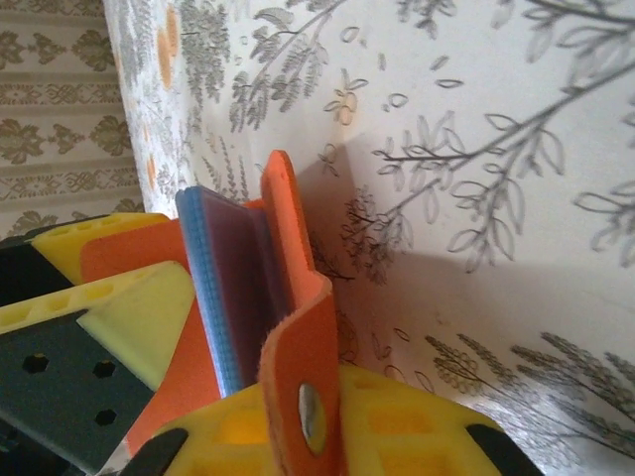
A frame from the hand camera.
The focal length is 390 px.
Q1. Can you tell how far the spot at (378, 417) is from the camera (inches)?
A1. About 3 inches

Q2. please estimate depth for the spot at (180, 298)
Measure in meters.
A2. About 0.14 meters

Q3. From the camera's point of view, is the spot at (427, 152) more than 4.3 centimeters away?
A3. Yes

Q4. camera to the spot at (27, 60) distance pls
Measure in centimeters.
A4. About 59 centimeters

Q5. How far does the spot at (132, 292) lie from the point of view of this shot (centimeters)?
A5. About 12 centimeters

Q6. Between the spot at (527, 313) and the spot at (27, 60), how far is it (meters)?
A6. About 0.78 meters

